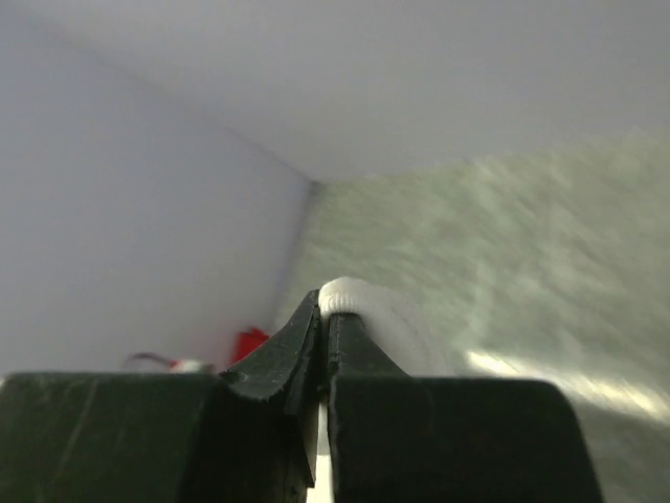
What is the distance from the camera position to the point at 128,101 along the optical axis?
746 millimetres

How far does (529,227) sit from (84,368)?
0.750 meters

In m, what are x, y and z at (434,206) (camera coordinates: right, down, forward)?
(0.144, -0.066, 0.647)

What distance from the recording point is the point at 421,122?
23.99 inches

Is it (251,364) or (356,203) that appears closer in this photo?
(251,364)

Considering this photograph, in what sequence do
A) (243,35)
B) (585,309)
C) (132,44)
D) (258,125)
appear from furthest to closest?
(258,125)
(132,44)
(243,35)
(585,309)

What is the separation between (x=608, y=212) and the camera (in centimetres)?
45.3

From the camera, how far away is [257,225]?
921 mm

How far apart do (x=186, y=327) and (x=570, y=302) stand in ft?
2.243

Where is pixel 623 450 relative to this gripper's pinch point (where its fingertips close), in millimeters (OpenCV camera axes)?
(264, 167, 227)

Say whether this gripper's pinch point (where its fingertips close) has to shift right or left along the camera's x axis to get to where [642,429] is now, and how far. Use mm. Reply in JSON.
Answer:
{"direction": "right", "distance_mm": 278}

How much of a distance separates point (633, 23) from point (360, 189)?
1.641ft

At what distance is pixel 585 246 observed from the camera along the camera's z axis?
45.9 centimetres

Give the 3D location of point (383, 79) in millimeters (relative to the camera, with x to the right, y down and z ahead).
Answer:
(53, -223, 537)

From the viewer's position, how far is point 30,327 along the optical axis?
2.168 feet

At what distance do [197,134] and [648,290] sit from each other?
784 mm

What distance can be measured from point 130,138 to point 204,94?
164 mm

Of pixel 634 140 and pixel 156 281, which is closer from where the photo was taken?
pixel 634 140

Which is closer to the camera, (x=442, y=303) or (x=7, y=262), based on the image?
(x=442, y=303)

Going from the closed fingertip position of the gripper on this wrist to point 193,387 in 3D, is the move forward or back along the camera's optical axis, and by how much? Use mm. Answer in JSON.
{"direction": "back", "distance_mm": 116}

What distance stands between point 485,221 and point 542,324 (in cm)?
16.3

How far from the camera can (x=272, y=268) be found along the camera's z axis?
94.7 centimetres

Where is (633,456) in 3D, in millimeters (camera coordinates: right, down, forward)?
(264, 188, 369)

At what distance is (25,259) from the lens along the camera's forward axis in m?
0.655

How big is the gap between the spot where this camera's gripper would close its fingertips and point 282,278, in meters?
0.769

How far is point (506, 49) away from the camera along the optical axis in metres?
0.430

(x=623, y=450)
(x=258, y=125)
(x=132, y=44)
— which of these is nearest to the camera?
(x=623, y=450)
